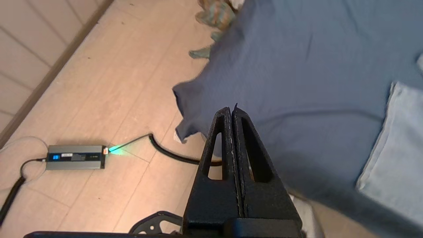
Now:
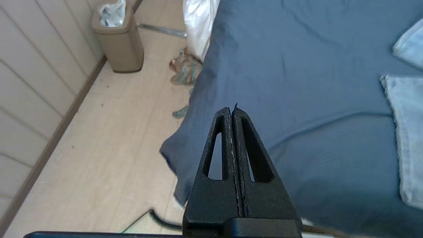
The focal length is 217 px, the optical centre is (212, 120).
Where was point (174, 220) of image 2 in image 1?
[169, 147]
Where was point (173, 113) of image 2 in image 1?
[190, 52]
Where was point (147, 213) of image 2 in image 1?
[147, 135]
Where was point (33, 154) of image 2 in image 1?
[52, 54]
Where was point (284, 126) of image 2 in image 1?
[287, 103]
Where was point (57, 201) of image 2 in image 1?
[71, 104]
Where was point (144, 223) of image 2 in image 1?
[142, 143]
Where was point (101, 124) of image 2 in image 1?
[119, 43]
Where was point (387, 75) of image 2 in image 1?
[398, 82]
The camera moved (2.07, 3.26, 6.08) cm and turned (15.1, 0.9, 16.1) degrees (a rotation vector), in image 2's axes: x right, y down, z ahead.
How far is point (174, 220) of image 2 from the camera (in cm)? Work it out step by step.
Match in image 1: (169, 147)
Lens distortion: small
With the camera's turn undone = (169, 147) rotated by (-15.1, -0.9, -16.1) degrees = (180, 221)
Disparity in x = 180 - 174 = 6 px, too small to triangulate
Depth: about 102.0 cm
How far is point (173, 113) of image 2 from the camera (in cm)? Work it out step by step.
Match in image 1: (190, 52)
Lens distortion: small
With the camera's turn undone = (190, 52) rotated by (-15.1, -0.9, -16.1) degrees = (178, 119)
Disparity in y = 119 - 113 = 6 px, too small to triangulate
Depth: about 129.3 cm
